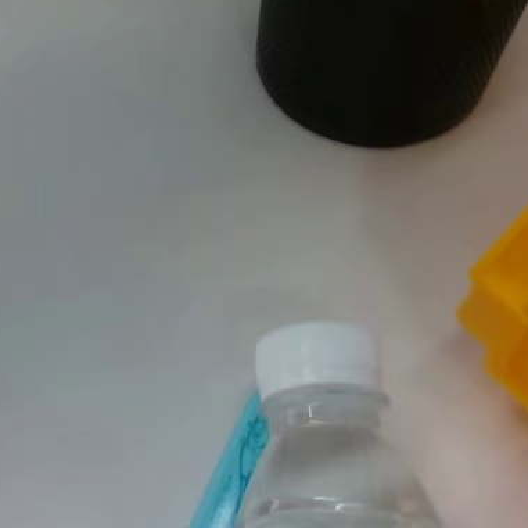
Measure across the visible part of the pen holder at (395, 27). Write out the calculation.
Physical span ≈ 7.5 cm
Edges: (258, 38), (509, 38)
Span in pixels = 509 - 258 = 251 px
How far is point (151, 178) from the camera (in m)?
0.275
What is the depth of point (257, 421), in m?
0.234
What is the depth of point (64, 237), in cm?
26.7
